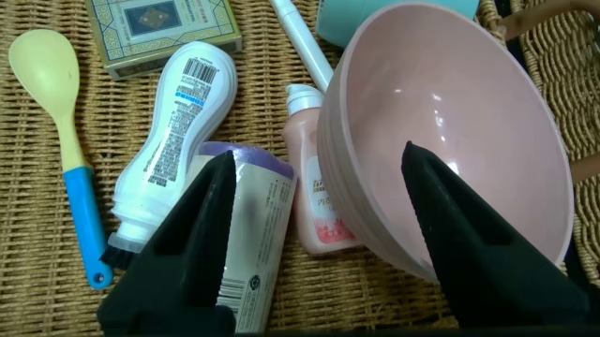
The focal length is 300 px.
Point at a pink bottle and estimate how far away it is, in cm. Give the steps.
Pixel: (325, 237)
Edge pixels: (291, 85), (331, 251)
Span in pixels = sqrt((331 - 291)^2 + (251 - 85)^2) = 171 px
True span: about 11.5 cm
Depth = focal length * true span / span in pixels = 300 * 11.5 / 171 = 20.2 cm
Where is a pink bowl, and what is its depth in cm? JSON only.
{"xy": [432, 88], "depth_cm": 19.6}
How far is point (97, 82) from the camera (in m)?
0.22
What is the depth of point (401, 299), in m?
0.22
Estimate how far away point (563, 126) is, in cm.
25.8
